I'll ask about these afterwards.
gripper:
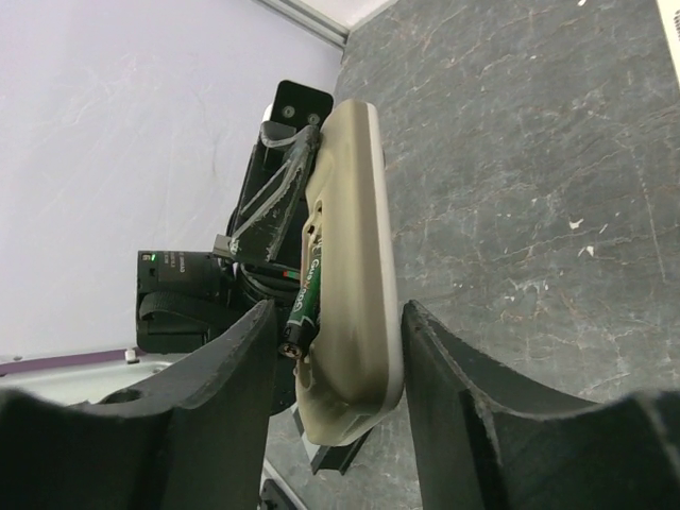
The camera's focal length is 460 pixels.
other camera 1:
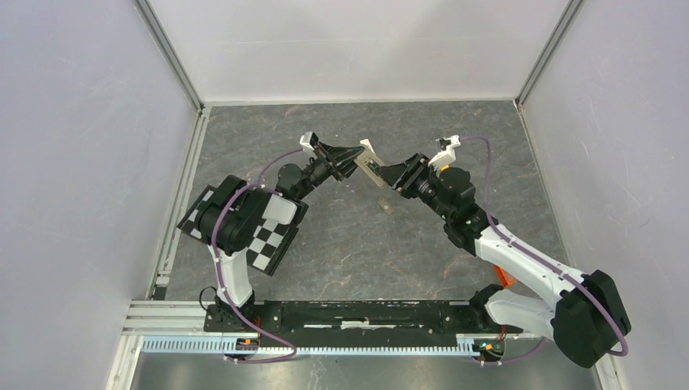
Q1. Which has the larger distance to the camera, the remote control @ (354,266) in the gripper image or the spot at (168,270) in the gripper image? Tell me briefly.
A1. Farther: the spot at (168,270) in the gripper image

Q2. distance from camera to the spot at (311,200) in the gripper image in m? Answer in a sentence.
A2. It's roughly 0.188 metres from the lens.

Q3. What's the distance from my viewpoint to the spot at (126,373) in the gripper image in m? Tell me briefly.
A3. About 0.336 metres.

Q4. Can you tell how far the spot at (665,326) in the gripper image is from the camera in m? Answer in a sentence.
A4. I'd say 0.275 metres.

